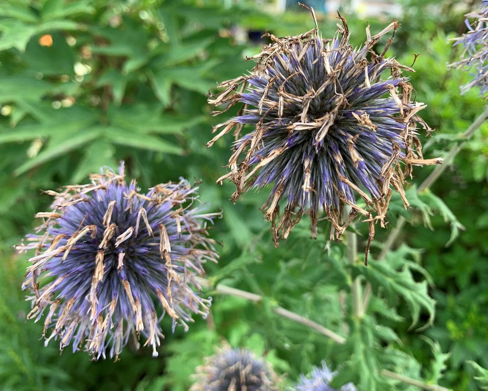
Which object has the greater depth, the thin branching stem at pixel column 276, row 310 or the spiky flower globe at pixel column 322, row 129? The thin branching stem
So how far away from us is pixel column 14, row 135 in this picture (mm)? 180 millimetres
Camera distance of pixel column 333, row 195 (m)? 0.102 metres
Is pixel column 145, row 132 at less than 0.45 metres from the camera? Yes
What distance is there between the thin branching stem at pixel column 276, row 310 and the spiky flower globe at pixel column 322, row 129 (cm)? 6.3 centimetres
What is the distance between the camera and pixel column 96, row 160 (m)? 0.176 metres
